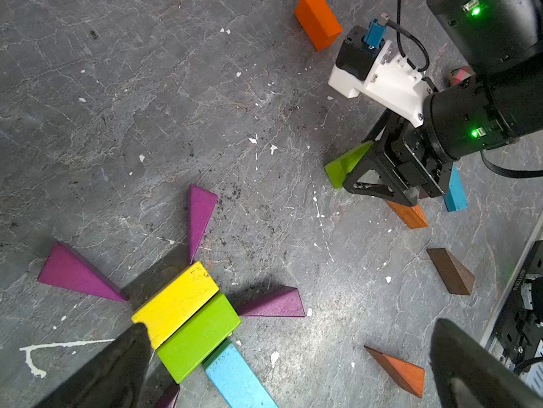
> How far does the TCP still need to travel forward to reach the level of the orange brick @ 316,19?
about 340 millimeters
> Does the direction the gripper faces take it within 40 millimeters of the orange brick @ 316,19? Reply YES or NO.
NO
> how far ahead of the gripper tips is the green brick @ 197,335 along its axis
about 84 millimeters
